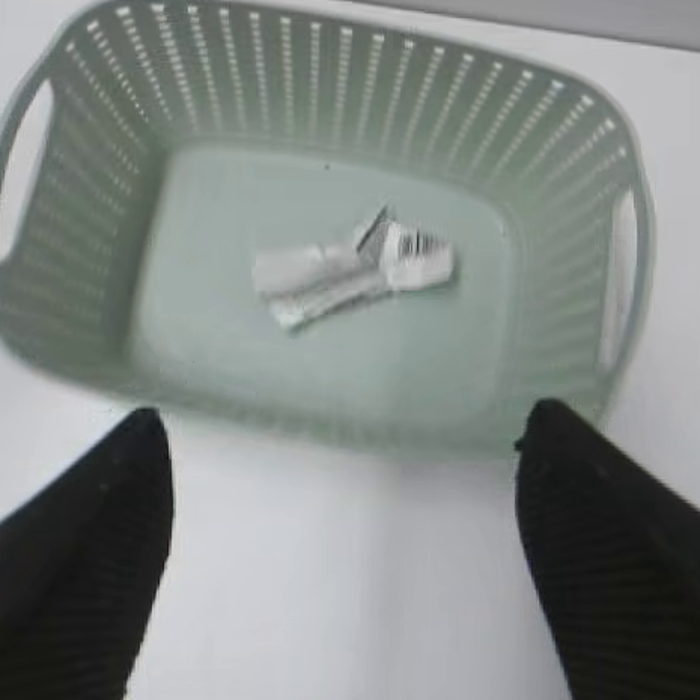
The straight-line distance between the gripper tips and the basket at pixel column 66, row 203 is 189 mm.
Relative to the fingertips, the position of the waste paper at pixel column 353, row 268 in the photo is higher.
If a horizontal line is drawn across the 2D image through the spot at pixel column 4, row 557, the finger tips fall above it.
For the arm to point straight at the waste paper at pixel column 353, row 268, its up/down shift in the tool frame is 40 mm down.
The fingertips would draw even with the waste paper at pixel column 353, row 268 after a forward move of 192 mm.
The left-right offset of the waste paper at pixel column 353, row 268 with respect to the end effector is 6 mm right.
